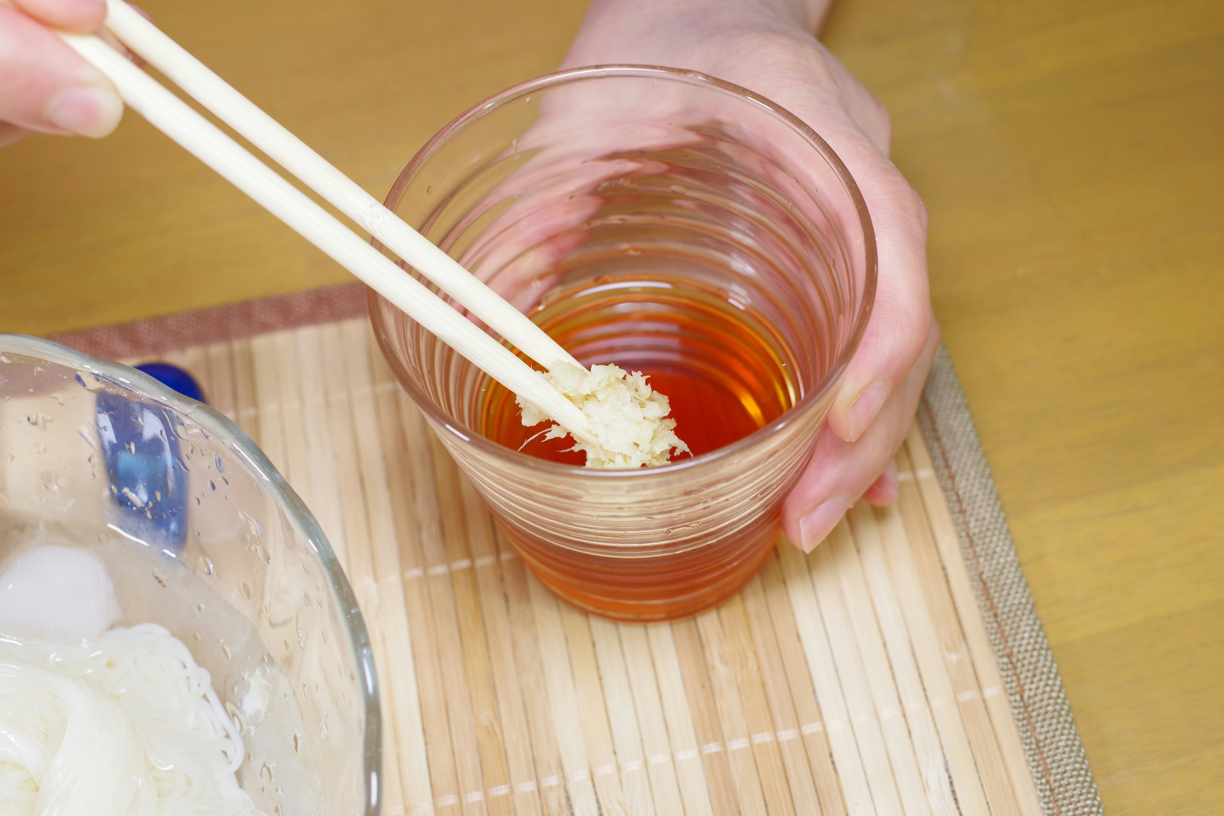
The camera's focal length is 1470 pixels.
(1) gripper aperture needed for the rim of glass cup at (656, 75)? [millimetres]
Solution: About 86 mm, judging by the image.
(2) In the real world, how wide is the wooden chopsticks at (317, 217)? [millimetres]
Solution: 12 mm wide.
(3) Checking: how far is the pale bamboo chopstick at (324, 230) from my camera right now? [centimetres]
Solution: Around 23.7 cm.
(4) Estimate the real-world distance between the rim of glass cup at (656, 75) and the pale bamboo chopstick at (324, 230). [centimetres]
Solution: They're about 7.2 cm apart.
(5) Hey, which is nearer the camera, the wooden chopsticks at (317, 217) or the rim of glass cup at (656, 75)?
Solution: Should be the wooden chopsticks.
